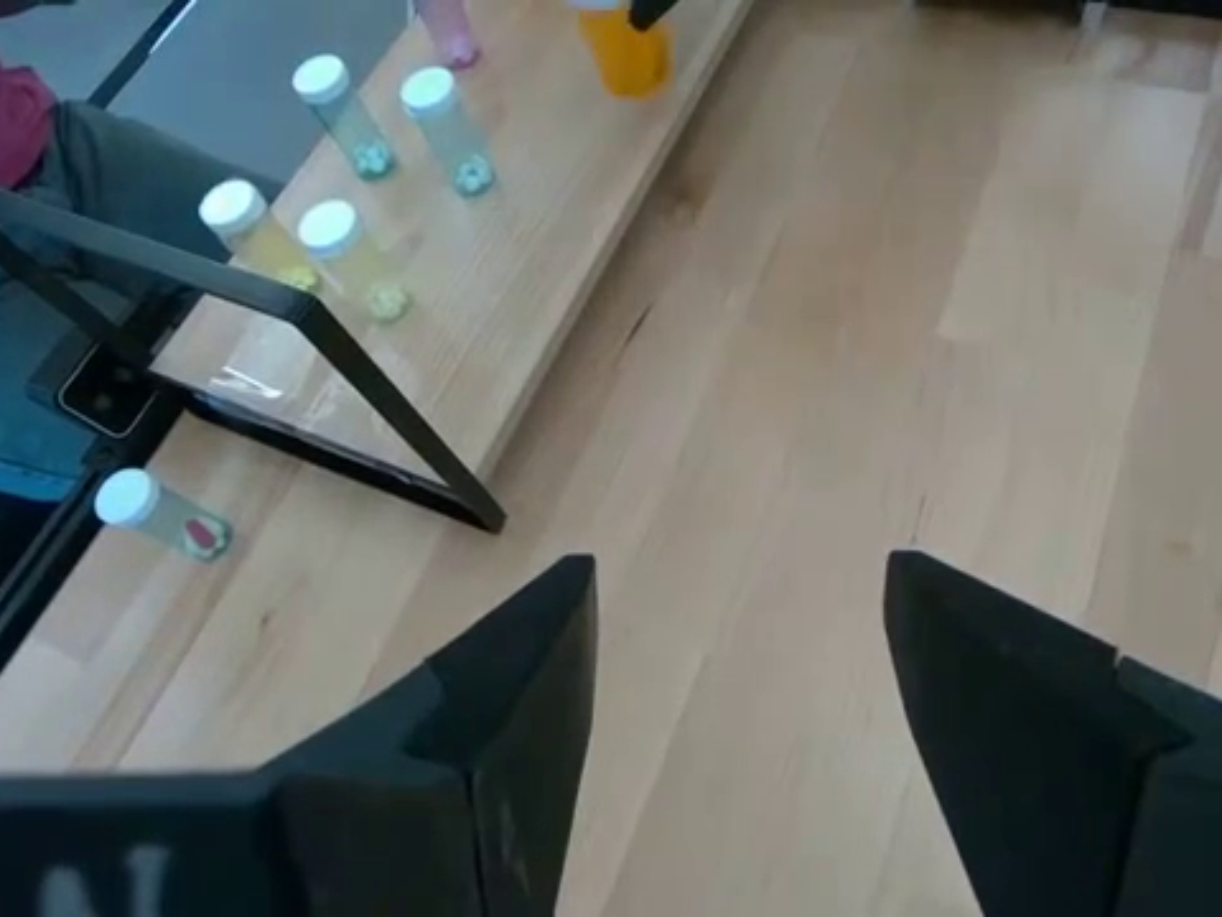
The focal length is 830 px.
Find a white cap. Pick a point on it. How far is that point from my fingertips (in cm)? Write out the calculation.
Where the fingertips would meet: pixel (753, 596), depth ≈ 10.9 cm
White cap: pixel (128, 495), depth ≈ 36.7 cm
Ahead = object depth − fingertip depth = 36.7 − 10.9 = 25.8 cm
Right of the fingertips ≈ -25.5 cm
Down from the fingertips ≈ -0.1 cm
Total distance = √(ahead² + right² + down²) = √(25.8² + (-25.5)² + (-0.1)²) = 36.3 cm
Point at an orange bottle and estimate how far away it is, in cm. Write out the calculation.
Location: (632, 52)
Opposite edges: (591, 48), (668, 48)
Span in the image = 668 − 591 = 77 px
Real span ≈ 3.9 cm
Depth = focal length × real span ÷ span in the image = 830 × 3.9 ÷ 77 = 42.0 cm
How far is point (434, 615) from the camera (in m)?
0.386
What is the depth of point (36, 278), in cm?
35.8
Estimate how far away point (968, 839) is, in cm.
8.8
